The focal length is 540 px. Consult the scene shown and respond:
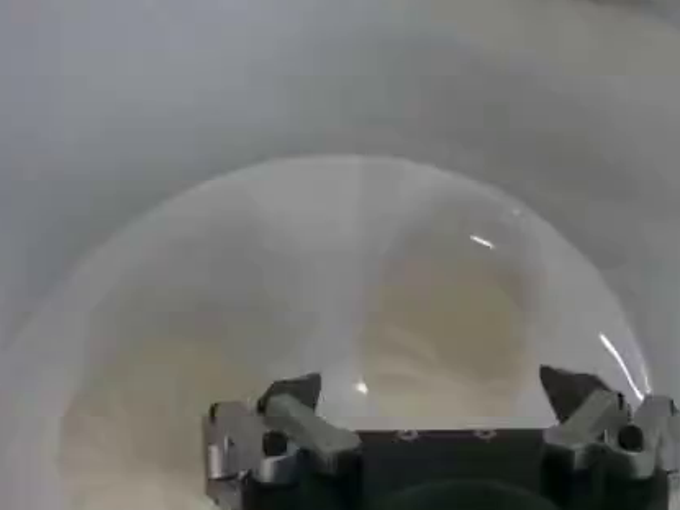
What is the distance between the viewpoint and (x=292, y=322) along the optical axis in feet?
0.81

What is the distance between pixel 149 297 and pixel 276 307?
0.05 m

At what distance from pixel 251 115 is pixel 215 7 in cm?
5.2

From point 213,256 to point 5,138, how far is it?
0.332 feet

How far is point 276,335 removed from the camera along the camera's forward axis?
24.8 centimetres

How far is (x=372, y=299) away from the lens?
250 mm

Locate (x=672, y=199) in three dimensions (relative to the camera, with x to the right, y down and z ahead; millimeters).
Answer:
(186, -31, 277)

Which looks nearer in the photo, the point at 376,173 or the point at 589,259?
the point at 376,173

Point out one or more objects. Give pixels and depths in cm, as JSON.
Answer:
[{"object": "baozi", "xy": [446, 314], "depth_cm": 25.3}]

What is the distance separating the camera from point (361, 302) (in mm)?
250

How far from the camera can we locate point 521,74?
10.52 inches

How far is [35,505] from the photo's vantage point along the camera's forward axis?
238 millimetres

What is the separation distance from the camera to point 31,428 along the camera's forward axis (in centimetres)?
23.4

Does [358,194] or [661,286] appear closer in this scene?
[358,194]

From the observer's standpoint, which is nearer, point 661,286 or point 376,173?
point 376,173

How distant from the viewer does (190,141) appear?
251mm

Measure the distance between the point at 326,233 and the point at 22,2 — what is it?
16.3 cm

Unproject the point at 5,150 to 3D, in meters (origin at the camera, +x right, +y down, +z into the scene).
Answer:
(-0.141, -0.045, 0.245)
